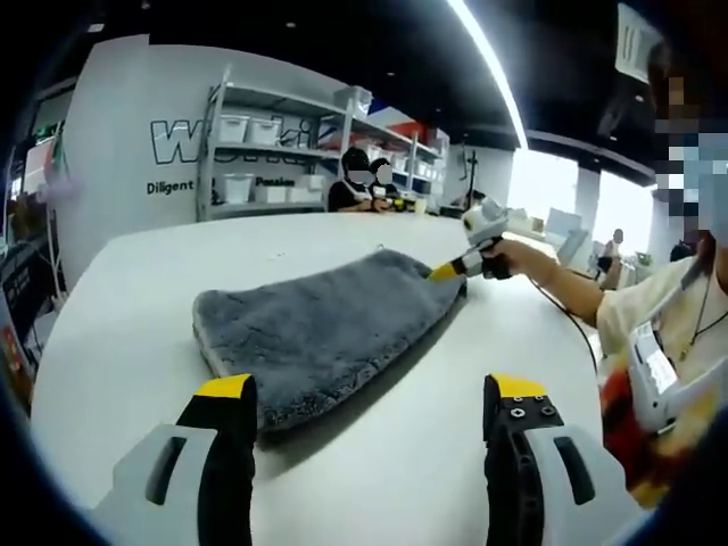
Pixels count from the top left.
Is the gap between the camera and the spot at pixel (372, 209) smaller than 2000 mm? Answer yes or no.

yes

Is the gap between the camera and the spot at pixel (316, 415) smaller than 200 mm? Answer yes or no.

yes

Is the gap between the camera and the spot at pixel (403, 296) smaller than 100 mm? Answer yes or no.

no

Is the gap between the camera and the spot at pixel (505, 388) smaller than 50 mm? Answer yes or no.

no

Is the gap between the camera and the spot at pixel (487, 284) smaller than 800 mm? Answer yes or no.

yes

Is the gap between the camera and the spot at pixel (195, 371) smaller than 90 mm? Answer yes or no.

no

